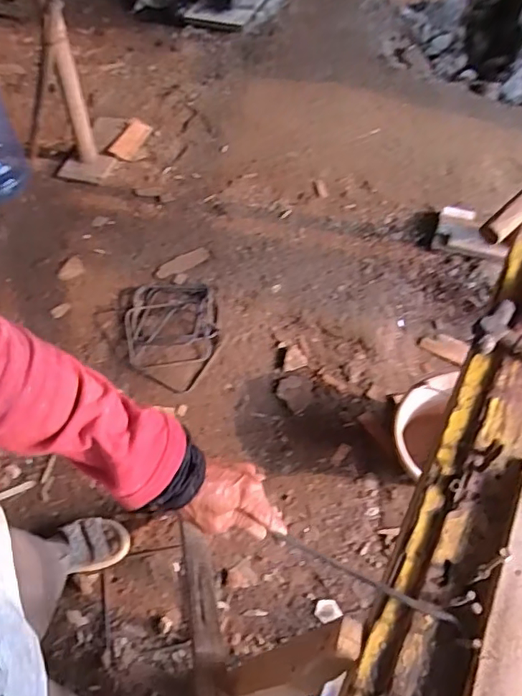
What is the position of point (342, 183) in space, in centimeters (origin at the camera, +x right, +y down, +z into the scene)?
(27.7, -56.8, 191.2)

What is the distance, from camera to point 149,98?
2.579m

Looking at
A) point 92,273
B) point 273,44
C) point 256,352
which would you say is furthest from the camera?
point 273,44

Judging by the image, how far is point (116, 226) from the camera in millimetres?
1942

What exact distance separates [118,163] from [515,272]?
185.6 cm

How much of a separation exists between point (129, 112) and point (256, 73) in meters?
0.603

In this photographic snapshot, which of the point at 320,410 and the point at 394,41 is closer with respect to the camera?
the point at 320,410

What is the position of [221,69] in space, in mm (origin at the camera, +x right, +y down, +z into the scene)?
(-177, -1208, 2403)

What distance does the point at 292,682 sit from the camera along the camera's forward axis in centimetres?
56.0

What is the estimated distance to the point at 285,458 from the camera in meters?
1.428

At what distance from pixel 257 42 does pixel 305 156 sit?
0.740 metres

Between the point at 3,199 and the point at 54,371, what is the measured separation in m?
1.961

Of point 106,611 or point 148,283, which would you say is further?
point 148,283

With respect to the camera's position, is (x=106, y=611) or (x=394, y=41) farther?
(x=394, y=41)

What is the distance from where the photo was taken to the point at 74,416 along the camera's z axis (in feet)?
1.328

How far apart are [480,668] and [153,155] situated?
2163 millimetres

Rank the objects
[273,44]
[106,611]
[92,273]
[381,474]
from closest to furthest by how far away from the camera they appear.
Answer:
[106,611]
[381,474]
[92,273]
[273,44]

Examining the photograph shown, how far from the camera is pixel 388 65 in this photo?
2.376 meters

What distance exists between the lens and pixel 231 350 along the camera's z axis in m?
1.574

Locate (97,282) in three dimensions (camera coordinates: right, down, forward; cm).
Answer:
(-54.3, -21.2, 175.5)

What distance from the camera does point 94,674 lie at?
1156mm

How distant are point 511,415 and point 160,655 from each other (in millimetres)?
1007

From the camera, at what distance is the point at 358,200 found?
1873 mm
